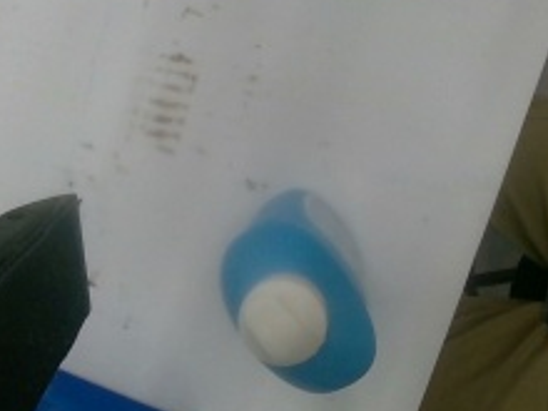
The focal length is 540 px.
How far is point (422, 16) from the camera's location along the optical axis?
362mm

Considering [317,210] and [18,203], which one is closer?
[317,210]

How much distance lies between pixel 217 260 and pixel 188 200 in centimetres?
4.9

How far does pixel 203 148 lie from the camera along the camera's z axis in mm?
390

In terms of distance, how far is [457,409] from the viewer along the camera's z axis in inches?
20.35

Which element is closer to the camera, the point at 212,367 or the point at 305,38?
the point at 305,38

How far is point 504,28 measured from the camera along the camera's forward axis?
14.08 inches

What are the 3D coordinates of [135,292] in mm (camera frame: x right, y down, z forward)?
(-104, 65, 407)

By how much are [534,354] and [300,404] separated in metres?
0.228

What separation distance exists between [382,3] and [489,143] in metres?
0.119

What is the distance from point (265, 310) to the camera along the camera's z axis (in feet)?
0.637

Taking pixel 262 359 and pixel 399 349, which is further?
pixel 399 349

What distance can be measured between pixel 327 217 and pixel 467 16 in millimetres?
166

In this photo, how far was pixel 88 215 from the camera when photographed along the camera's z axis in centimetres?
40.5

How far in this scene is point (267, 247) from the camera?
0.741 ft

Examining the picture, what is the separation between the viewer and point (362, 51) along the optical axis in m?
0.370

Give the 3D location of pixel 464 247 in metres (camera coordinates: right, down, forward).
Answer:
(0.131, 0.029, 0.377)

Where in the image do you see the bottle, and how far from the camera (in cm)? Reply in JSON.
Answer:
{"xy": [300, 295], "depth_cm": 19.8}
